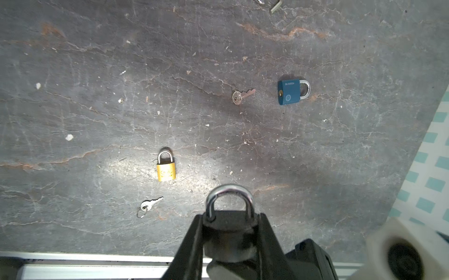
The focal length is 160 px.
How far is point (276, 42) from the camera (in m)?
0.253
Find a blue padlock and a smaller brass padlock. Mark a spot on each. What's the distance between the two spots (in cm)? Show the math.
Blue padlock: pixel (289, 86), depth ≈ 25.9 cm
Smaller brass padlock: pixel (166, 168), depth ≈ 22.6 cm
Offset in the image plane ≈ 22.5 cm
Depth offset = 25.9 − 22.6 = 3.3 cm
Straight-line distance = √(offset in the image plane² + depth offset²) = √(22.5² + 3.3²) = 22.7 cm
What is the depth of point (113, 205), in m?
0.224
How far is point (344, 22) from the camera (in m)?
0.285
